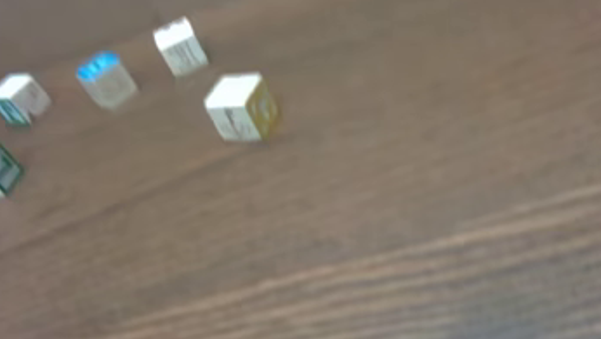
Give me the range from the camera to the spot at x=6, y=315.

32.3 centimeters

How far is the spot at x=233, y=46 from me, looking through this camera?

48.2 centimeters

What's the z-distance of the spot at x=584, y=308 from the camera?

20.1 centimeters

